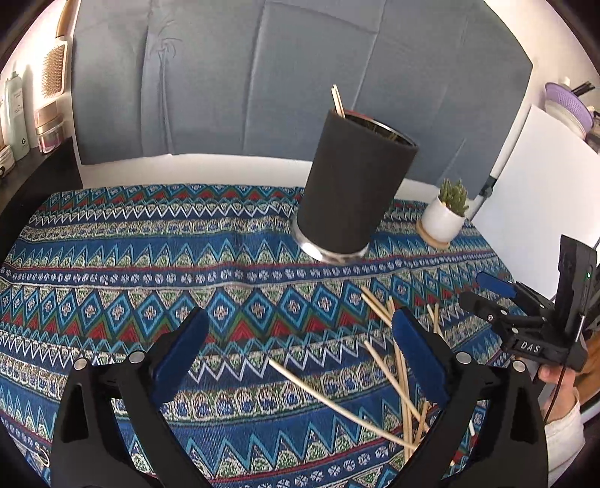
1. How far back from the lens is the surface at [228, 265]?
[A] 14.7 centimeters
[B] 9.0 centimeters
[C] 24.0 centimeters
C
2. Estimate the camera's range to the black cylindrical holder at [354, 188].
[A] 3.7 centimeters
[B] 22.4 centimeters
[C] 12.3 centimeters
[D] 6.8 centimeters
B
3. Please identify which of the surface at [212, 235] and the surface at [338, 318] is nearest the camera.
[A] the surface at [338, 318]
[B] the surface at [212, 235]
A
